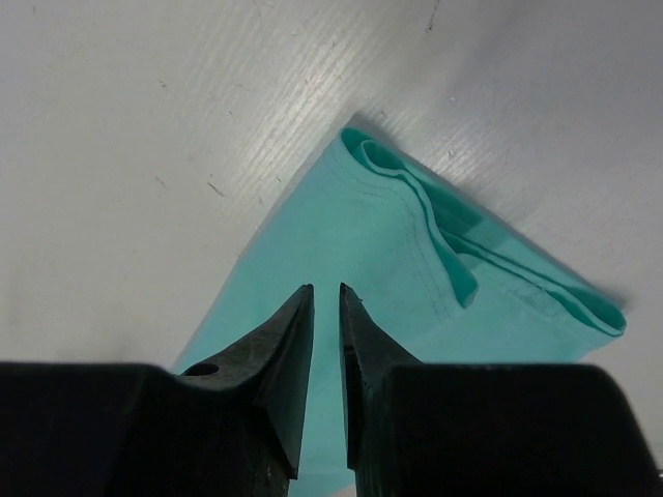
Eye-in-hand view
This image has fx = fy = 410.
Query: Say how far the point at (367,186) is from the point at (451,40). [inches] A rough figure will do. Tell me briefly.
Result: Roughly 3 inches in a straight line.
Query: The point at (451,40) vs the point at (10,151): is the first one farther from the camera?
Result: No.
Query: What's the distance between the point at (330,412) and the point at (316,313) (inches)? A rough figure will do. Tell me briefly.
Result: Looks like 5 inches.
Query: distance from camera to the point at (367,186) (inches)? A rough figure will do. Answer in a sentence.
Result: It's roughly 8 inches from the lens.
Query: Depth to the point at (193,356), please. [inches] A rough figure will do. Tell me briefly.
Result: 14 inches, roughly.
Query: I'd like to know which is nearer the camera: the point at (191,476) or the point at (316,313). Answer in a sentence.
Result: That would be the point at (191,476).
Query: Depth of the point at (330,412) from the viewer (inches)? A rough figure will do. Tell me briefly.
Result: About 14 inches from the camera.
